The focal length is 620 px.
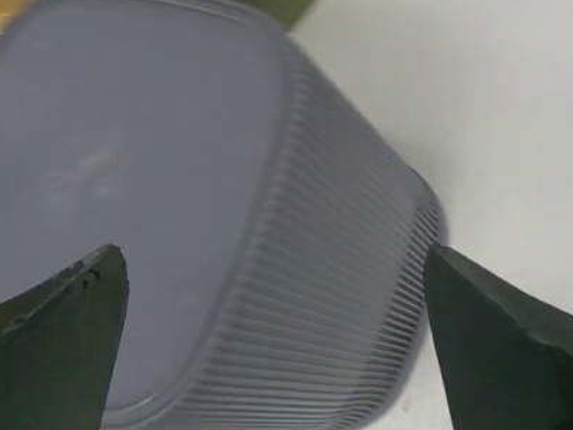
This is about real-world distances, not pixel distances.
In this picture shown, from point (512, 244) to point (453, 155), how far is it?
0.296 feet

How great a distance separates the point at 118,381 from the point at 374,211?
0.553ft

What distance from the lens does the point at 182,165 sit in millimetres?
268

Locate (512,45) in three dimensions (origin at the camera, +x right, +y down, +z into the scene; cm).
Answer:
(19.9, -15.1, 53.5)

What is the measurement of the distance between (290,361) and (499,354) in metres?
0.21

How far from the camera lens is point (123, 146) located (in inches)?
10.99

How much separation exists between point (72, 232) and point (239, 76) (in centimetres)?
10.5

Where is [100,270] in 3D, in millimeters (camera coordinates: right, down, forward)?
(-38, 11, 126)

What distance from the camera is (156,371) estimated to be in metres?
0.25

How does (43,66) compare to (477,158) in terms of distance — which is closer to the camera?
(43,66)

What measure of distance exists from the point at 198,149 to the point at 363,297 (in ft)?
0.47

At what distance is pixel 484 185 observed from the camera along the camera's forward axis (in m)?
0.51

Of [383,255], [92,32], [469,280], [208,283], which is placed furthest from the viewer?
[383,255]

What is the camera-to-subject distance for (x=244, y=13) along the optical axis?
0.27m

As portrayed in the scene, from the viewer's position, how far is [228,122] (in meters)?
0.27

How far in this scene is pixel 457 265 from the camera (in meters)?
0.12

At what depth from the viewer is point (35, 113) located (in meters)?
0.30

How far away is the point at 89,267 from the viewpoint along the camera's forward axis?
0.12m

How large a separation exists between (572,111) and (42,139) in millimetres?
416

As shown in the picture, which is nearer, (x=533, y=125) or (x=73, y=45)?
(x=73, y=45)

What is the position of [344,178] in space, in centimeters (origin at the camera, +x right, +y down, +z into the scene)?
(2.9, -1.9, 30.6)

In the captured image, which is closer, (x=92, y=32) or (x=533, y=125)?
(x=92, y=32)

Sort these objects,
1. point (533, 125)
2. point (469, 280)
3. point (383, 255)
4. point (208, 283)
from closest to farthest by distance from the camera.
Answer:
point (469, 280) < point (208, 283) < point (383, 255) < point (533, 125)
